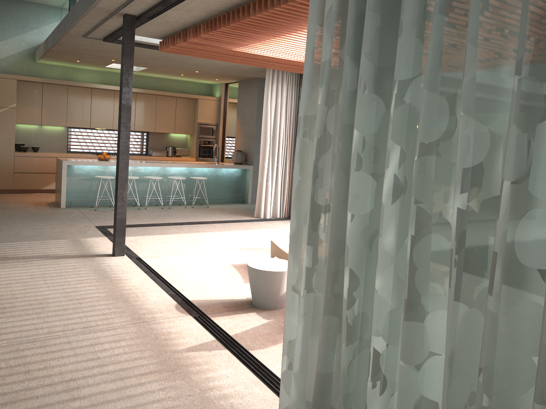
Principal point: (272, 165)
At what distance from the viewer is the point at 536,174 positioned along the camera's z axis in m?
1.36

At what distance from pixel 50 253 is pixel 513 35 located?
5739mm

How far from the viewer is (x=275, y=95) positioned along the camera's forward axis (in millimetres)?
9143

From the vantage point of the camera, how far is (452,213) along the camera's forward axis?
1.47 meters

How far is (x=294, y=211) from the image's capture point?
2.22m

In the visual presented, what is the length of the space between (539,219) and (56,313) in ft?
12.5

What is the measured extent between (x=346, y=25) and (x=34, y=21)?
1073cm

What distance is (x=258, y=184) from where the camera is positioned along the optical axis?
9.22 m

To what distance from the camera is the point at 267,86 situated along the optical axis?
358 inches

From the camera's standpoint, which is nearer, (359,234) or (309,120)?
(359,234)

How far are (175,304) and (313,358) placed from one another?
8.10ft

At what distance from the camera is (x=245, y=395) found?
2.88 metres

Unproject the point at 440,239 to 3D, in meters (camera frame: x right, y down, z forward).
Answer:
(0.58, 0.26, 1.63)

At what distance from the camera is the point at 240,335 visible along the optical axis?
3793mm

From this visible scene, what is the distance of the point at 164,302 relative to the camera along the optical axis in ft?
14.3

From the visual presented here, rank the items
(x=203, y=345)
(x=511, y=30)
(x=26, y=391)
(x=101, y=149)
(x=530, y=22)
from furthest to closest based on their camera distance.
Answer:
(x=101, y=149) → (x=203, y=345) → (x=26, y=391) → (x=511, y=30) → (x=530, y=22)

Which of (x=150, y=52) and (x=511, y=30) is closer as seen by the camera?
(x=511, y=30)

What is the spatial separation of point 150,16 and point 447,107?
4.68m

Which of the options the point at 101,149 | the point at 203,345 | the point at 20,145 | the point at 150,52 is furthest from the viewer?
the point at 101,149

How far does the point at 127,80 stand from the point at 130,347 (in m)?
3.35

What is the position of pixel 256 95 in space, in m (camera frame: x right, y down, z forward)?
(-0.39, -1.62, 11.00)

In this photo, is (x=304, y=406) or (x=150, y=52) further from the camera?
(x=150, y=52)

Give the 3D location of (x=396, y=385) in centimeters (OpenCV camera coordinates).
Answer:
(46, 83, 177)
